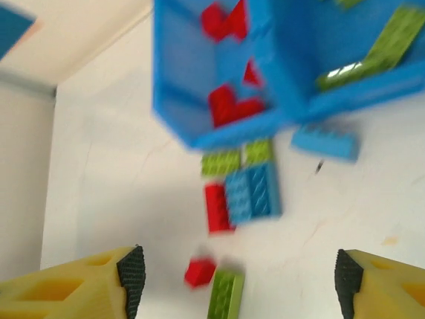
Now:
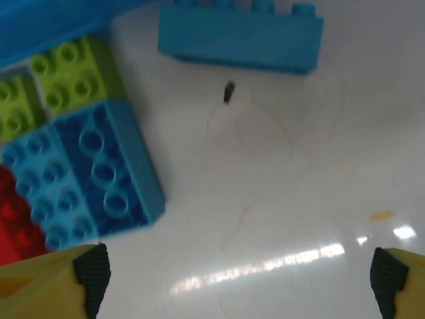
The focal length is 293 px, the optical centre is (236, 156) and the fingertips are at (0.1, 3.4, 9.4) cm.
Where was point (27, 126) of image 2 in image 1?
[235, 169]
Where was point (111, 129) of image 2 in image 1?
[266, 174]
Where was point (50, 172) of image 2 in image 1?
[238, 189]
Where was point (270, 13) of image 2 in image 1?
[333, 135]
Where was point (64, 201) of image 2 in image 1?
[240, 202]
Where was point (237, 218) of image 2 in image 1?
[314, 227]
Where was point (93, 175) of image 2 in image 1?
[254, 193]
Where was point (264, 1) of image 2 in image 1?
[332, 131]
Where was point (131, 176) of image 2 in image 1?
[269, 195]
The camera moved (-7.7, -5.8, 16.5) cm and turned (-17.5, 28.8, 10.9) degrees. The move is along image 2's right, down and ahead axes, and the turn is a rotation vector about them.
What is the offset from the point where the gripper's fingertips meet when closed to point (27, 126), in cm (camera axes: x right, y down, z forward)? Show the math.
Match in image 1: (235, 169)
Lens distortion: small
Without the rotation = (235, 169) rotated by (17.5, -28.8, -10.9) degrees = (64, 88)
Parallax in y = 88 − 126 = -38 px
Pixels from centre = 88 − 156 = -68 px
Depth = (focal length × move down − pixels from centre × move ahead) ÷ parallax = (293 × (-5.8) − (-68) × 16.5) ÷ (-38) = (-1699.4 − (-1122)) ÷ (-38) = -577.4 ÷ (-38) = 15.2 cm
Right of the camera ≈ -11.0 cm
Down from the camera ≈ -1.6 cm
From the fingertips = (right, down, depth) − fingertips = (-11.0, -1.6, 15.2) − (0.1, 3.4, 9.4) = (-11.1, -5.0, 5.8) cm
If I closed now, would that point be between the fingertips? no
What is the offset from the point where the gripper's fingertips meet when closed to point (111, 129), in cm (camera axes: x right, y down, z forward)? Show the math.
Match in image 1: (266, 174)
Lens distortion: small
Without the rotation = (266, 174) rotated by (17.5, -28.8, -10.9) degrees = (104, 88)
Parallax in y = 88 − 129 = -41 px
Pixels from centre = 88 − 156 = -68 px
Depth = (focal length × move down − pixels from centre × move ahead) ÷ parallax = (293 × (-5.8) − (-68) × 16.5) ÷ (-41) = (-1699.4 − (-1122)) ÷ (-41) = -577.4 ÷ (-41) = 14.1 cm
Right of the camera = (x − centre x) × depth ÷ focal length = (111 − 236) × 14.1 ÷ 293 = -6.0 cm
Down from the camera = (y − centre y) × depth ÷ focal length = (129 − 156) × 14.1 ÷ 293 = -1.3 cm
From the fingertips = (right, down, depth) − fingertips = (-6.0, -1.3, 14.1) − (0.1, 3.4, 9.4) = (-6.1, -4.7, 4.7) cm
If I closed now, would that point be between the fingertips? no
